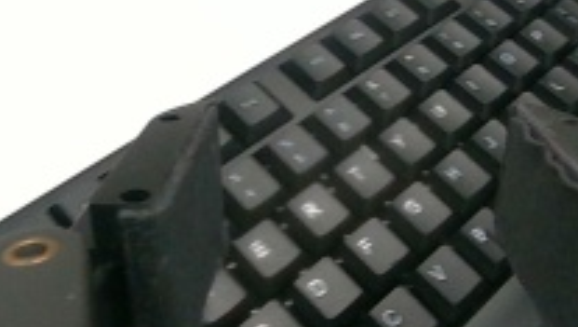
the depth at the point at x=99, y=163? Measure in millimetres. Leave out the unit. 180
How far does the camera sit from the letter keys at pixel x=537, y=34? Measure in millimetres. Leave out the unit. 218
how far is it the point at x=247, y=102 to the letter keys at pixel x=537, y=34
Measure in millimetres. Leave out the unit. 110
